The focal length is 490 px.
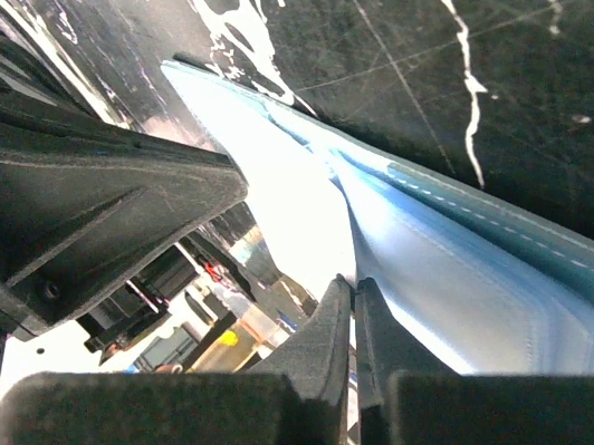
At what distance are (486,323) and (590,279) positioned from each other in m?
0.031

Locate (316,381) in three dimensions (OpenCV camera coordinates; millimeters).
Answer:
(3, 24, 73)

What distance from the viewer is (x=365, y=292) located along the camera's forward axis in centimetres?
12.3

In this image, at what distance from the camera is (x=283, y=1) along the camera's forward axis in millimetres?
91

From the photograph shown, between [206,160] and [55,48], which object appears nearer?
[206,160]

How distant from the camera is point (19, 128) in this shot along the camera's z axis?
14.9cm

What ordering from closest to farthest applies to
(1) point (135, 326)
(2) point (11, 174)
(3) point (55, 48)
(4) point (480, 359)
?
(4) point (480, 359)
(2) point (11, 174)
(3) point (55, 48)
(1) point (135, 326)

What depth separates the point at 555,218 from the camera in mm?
74

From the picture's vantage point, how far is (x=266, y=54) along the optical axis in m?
0.111

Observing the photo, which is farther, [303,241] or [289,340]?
[303,241]

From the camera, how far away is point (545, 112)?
0.201 feet

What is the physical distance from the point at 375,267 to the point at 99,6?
13.6 cm

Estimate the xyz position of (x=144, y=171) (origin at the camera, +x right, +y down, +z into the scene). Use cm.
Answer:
(-4.8, -1.6, 16.2)

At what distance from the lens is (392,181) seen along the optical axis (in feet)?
0.328

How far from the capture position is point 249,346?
40.65 inches

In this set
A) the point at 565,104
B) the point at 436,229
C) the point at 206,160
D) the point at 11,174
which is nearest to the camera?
the point at 565,104

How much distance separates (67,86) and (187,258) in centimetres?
23.5

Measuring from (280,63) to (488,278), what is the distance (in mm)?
64

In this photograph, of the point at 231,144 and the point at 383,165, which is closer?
the point at 383,165

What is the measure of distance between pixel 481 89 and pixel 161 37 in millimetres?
119

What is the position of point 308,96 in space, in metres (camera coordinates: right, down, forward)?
(0.003, -0.028, 0.110)

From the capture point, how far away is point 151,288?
0.518 meters

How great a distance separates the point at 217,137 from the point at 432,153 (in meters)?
0.103
